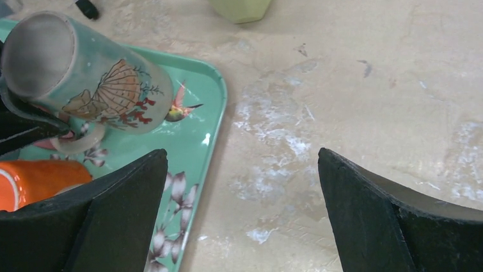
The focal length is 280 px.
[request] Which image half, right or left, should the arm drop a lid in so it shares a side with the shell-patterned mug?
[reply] left
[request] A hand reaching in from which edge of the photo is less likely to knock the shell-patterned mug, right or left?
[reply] right
